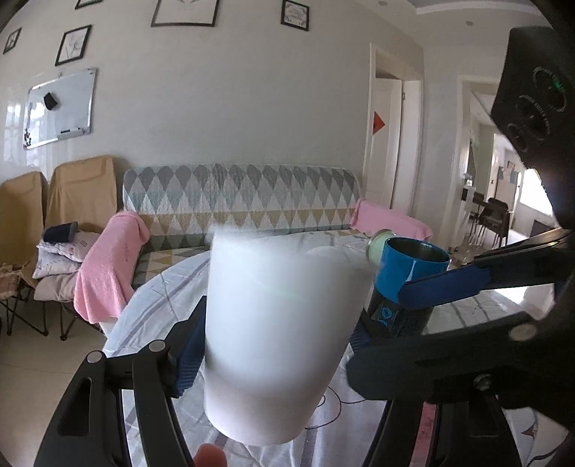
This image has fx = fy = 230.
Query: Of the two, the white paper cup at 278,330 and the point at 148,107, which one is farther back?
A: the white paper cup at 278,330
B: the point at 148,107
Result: B
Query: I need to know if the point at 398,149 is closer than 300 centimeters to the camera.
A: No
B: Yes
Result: B
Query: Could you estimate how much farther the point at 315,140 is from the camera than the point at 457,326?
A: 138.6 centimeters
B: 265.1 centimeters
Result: A
